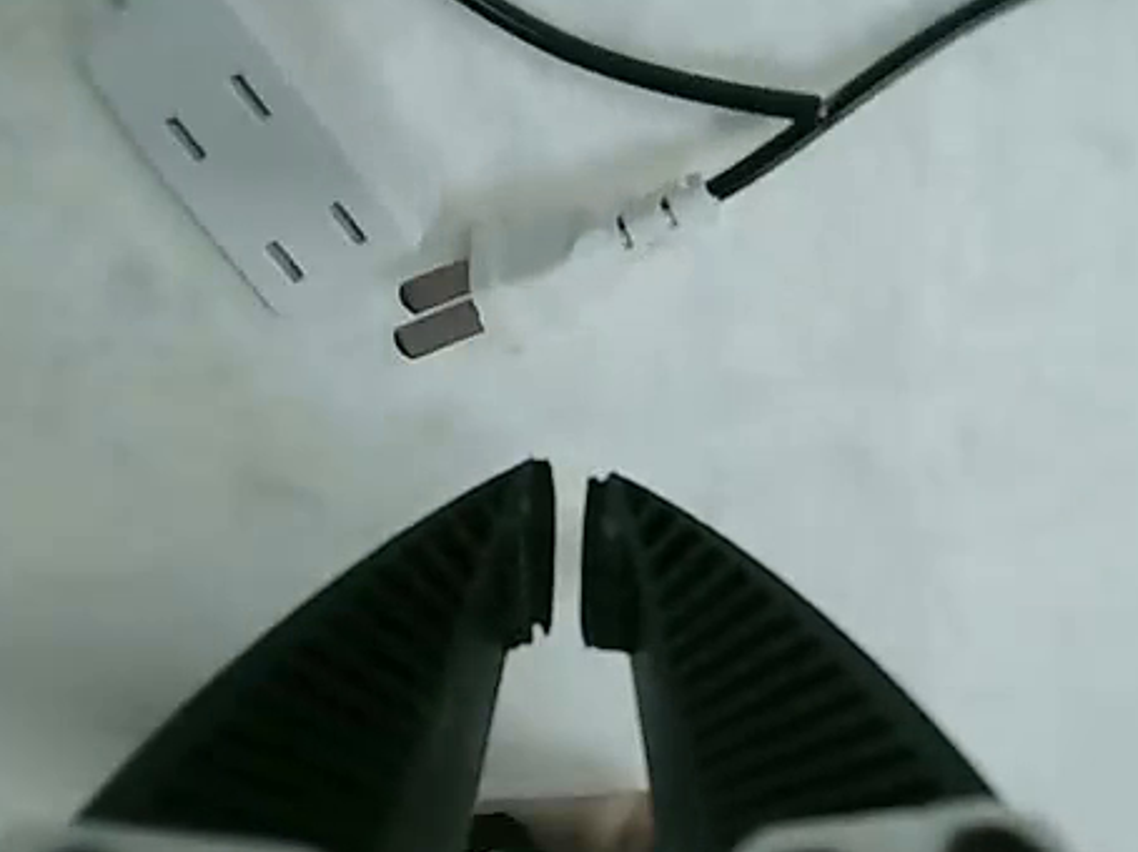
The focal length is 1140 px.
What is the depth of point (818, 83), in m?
0.172
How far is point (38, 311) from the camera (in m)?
0.201
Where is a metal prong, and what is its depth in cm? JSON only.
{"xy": [449, 327], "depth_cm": 19.7}
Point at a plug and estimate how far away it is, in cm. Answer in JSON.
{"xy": [527, 271], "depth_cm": 19.2}
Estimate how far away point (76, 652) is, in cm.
24.7
